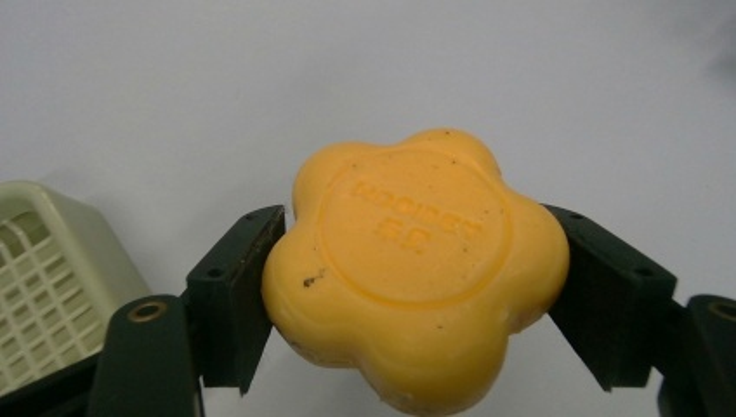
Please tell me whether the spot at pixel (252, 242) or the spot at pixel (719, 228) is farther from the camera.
the spot at pixel (719, 228)
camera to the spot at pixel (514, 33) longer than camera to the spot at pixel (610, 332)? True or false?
true
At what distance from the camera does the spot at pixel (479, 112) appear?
20.7 cm
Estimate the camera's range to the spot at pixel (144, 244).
18.4 cm
